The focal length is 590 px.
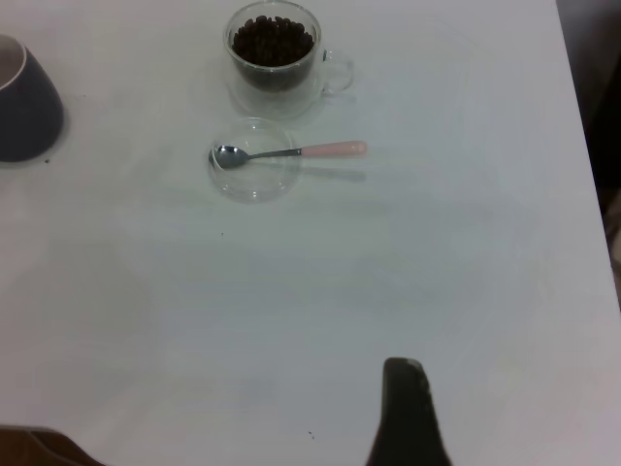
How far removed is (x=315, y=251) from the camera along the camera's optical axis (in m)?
0.51

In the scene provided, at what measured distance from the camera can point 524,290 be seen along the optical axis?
0.50 m

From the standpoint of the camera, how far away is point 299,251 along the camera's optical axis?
0.51 m

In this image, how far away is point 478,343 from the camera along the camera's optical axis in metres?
0.48

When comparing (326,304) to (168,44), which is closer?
(326,304)

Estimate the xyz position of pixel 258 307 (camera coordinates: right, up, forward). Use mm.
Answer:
(-39, -57, 489)

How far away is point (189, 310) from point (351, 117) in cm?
24.5

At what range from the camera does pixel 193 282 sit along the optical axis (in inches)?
19.59

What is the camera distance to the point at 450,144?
0.57 meters

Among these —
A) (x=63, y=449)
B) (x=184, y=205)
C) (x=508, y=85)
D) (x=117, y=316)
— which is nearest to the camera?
(x=63, y=449)

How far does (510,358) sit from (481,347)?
2.4cm

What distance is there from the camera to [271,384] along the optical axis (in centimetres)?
46.0

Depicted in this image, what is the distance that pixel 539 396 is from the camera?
1.505 ft

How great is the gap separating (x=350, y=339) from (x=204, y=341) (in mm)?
118

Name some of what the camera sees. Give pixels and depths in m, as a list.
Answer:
- spoon [291, 151]: 0.558 m

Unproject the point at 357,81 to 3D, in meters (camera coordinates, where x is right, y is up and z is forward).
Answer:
(0.053, 0.160, 0.601)

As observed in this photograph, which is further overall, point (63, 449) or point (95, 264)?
point (95, 264)

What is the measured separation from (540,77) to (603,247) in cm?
19.4
